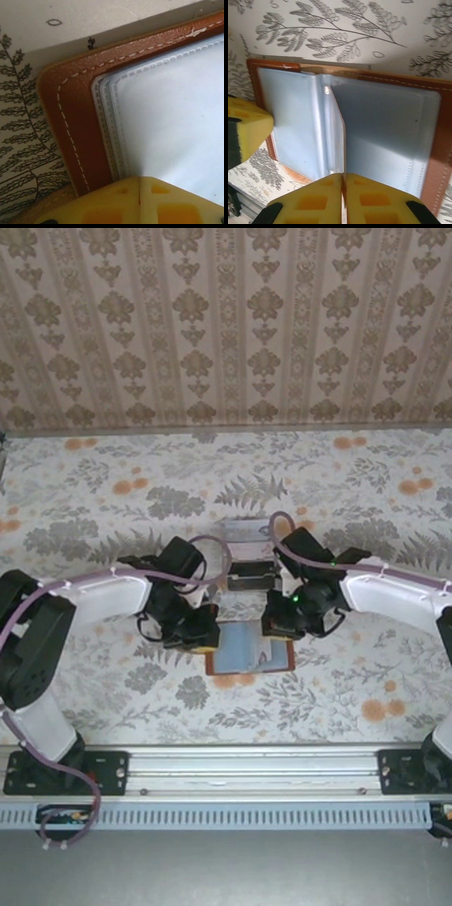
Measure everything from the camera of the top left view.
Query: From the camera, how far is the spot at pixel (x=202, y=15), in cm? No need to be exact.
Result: 8
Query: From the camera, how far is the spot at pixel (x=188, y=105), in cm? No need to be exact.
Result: 8
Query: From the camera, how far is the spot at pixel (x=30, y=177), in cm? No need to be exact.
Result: 8
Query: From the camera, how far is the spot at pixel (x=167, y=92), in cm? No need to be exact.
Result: 8
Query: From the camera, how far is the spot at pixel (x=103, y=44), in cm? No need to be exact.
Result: 7
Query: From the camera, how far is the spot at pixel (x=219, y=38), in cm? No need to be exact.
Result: 8
